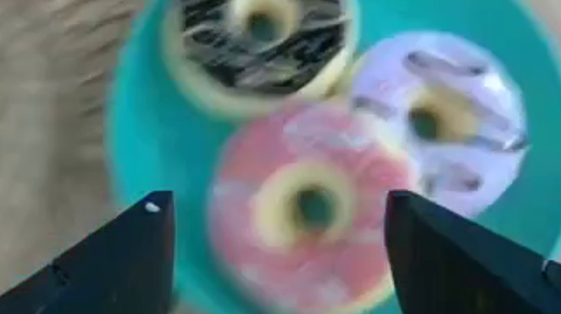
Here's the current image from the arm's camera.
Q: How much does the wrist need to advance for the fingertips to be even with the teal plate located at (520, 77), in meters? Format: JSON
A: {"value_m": 0.153}
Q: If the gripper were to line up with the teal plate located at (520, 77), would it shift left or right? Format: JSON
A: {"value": "right"}
